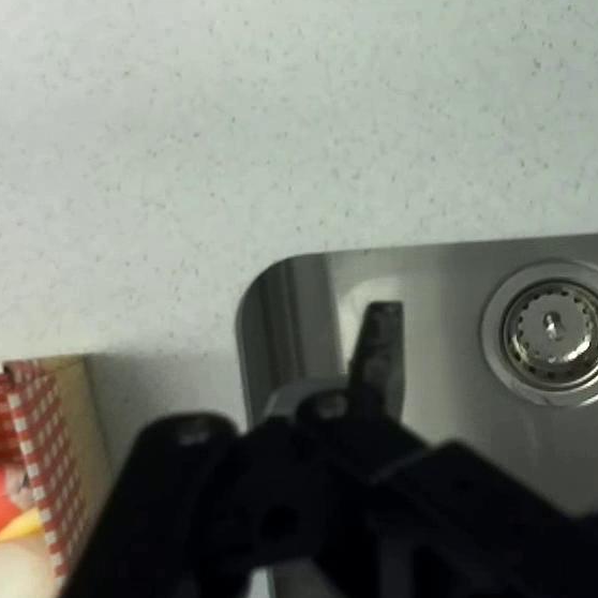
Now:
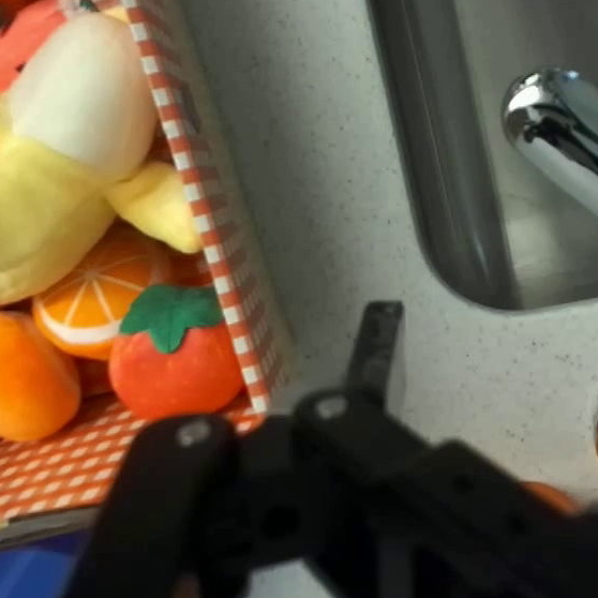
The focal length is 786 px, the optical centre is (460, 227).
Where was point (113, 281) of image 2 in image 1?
out of view
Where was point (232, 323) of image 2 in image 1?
out of view
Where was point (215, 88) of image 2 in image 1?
hidden
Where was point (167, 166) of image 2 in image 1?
out of view
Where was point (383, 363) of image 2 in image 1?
on the gripper
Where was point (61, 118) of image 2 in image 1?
out of view
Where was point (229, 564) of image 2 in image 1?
on the gripper
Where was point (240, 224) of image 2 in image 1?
out of view
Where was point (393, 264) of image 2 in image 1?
out of view
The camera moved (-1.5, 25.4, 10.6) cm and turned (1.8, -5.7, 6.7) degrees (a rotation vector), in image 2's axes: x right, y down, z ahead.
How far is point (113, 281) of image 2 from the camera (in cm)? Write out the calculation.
Same point in image 1: out of view, so can't triangulate
Estimated depth: about 31.6 cm
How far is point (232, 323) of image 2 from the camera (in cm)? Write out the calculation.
Same point in image 1: out of view, so can't triangulate
Estimated depth: about 26.1 cm
